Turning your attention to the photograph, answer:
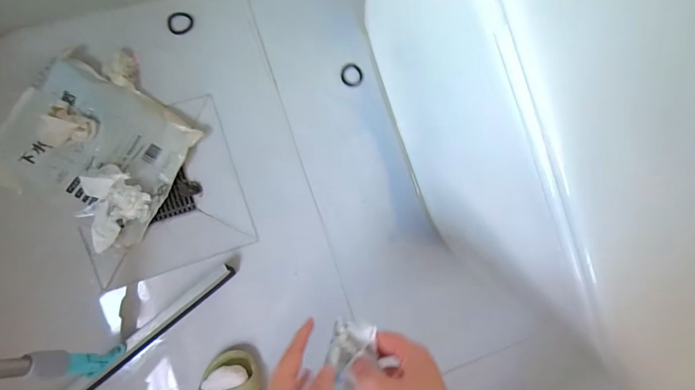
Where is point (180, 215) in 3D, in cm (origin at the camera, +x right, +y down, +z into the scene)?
(-28.4, 3.5, 62.6)

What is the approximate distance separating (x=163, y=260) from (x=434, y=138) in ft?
1.670

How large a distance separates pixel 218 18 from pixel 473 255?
2.005 ft

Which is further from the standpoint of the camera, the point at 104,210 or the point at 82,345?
the point at 82,345

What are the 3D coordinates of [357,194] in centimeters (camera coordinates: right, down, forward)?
(1.8, -0.2, 66.7)

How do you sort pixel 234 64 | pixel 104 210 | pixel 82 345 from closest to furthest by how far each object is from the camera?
pixel 104 210, pixel 234 64, pixel 82 345

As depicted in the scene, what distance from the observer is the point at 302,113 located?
65.5 cm

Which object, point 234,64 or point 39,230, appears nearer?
point 234,64

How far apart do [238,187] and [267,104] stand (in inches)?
6.08

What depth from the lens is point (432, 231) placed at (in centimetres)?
68.3

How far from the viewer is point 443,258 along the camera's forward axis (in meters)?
0.679

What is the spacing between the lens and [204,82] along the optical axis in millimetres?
631

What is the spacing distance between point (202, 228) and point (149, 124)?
0.193 meters

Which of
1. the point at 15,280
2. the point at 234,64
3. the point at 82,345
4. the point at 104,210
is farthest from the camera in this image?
the point at 82,345

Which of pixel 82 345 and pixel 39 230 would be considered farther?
pixel 82 345

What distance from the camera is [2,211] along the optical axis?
83.2 cm

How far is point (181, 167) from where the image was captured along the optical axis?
0.618m

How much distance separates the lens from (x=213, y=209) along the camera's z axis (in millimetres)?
634

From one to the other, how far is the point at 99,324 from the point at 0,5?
0.861m

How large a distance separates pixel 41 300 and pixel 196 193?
2.222ft

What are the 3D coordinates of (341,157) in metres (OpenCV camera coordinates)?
(-0.011, -0.068, 0.664)

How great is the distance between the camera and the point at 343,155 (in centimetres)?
66.5

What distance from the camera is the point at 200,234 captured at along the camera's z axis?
0.628 metres
